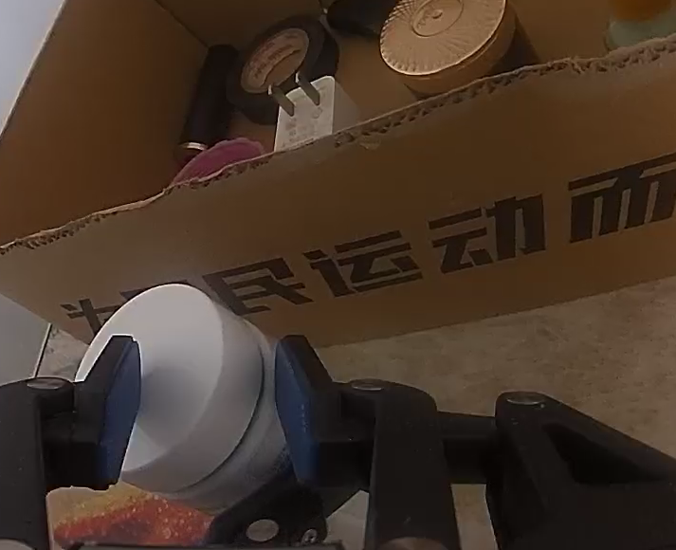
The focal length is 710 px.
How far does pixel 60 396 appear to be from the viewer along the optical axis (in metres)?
0.100

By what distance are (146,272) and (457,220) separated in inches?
4.12

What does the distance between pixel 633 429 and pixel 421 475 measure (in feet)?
0.479

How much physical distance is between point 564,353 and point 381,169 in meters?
0.098

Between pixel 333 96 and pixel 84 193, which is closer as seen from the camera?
pixel 333 96

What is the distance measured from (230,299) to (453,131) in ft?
0.371

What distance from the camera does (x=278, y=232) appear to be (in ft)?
0.653

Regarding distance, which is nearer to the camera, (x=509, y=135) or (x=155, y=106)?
(x=509, y=135)

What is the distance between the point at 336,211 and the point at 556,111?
66mm

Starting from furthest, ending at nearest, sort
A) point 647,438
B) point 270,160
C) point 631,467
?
point 647,438 → point 270,160 → point 631,467

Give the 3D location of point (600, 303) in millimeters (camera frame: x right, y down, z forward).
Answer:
(87, 11, 223)

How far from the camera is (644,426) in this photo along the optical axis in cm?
19.7

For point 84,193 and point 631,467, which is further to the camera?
point 84,193

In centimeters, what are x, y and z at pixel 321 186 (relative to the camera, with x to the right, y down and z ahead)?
(-0.4, -2.2, 17.7)

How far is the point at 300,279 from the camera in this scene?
224 millimetres

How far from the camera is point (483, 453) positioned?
0.094m

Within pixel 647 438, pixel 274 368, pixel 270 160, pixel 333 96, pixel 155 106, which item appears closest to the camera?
pixel 274 368

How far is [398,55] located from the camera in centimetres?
26.7

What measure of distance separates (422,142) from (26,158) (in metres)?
0.199

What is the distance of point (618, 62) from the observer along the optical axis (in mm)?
131

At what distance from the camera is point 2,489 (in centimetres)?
6.7

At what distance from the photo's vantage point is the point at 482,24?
250 millimetres

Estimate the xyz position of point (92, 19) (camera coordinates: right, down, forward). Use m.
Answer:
(-0.125, -0.132, 0.335)
